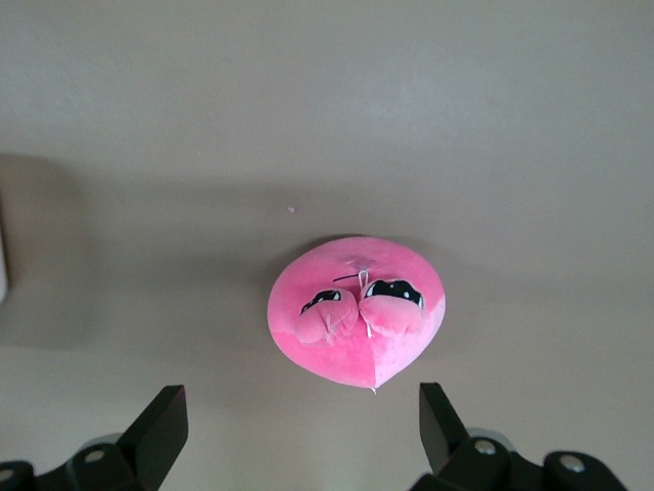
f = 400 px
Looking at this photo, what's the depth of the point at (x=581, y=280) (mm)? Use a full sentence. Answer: From the viewpoint of this photo, the point at (x=581, y=280) is 475 mm away.
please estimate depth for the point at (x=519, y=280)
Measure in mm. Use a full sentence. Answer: The distance between the lens and the point at (x=519, y=280) is 479 mm.
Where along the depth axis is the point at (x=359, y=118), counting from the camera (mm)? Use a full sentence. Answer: Measured from the camera, the point at (x=359, y=118) is 439 mm away.
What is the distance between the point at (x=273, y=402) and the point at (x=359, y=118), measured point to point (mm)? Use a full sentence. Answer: The actual distance between the point at (x=273, y=402) and the point at (x=359, y=118) is close to 386 mm.
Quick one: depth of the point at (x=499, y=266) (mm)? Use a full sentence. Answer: Seen from the camera, the point at (x=499, y=266) lies at a depth of 476 mm.
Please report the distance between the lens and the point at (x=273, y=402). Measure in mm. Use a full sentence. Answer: From the viewpoint of this photo, the point at (x=273, y=402) is 540 mm away.
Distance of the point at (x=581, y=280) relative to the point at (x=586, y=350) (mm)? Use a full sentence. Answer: The distance of the point at (x=586, y=350) from the point at (x=581, y=280) is about 96 mm.
